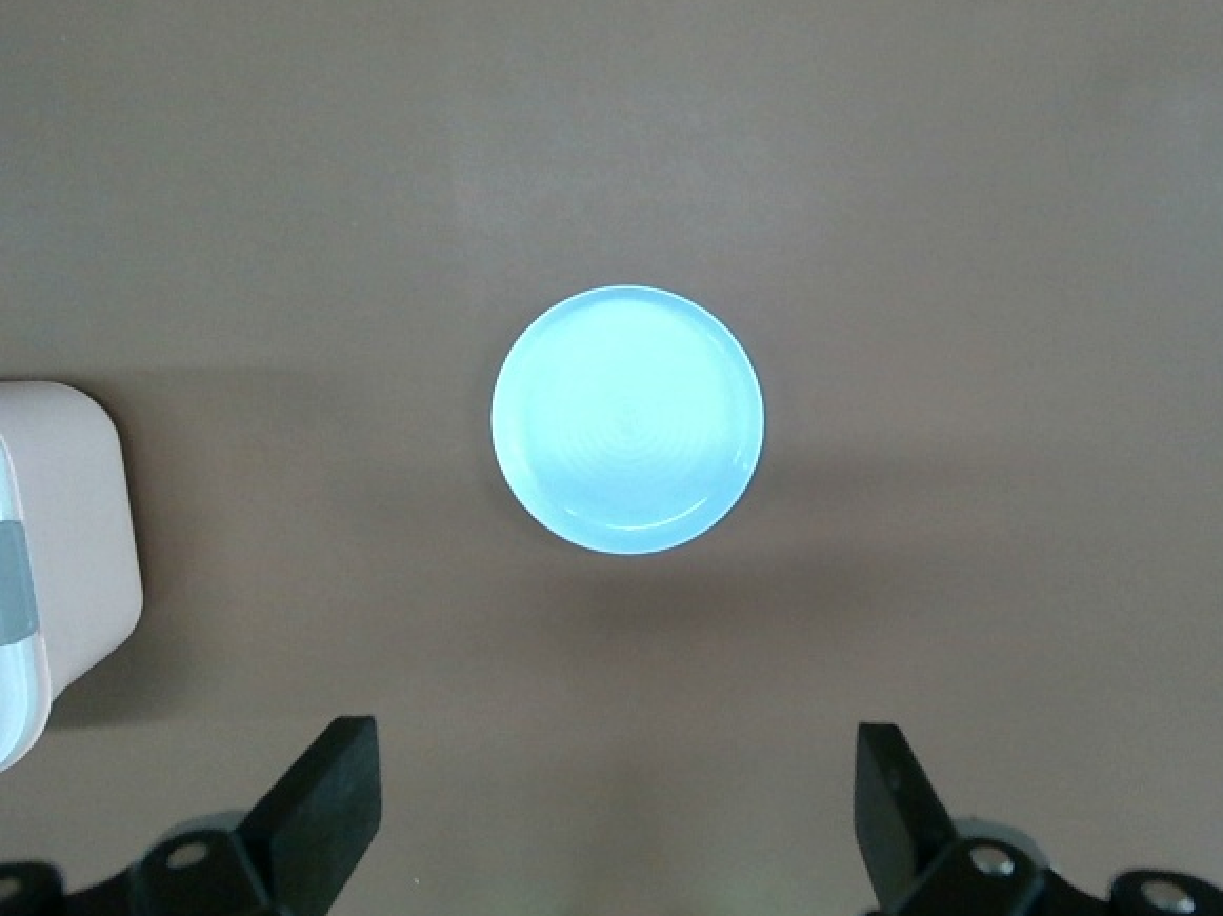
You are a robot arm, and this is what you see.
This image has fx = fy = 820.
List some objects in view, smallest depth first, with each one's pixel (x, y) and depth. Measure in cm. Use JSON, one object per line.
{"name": "white plastic container", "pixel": [70, 575], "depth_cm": 48.1}
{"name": "light blue round lid", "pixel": [626, 420], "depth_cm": 57.0}

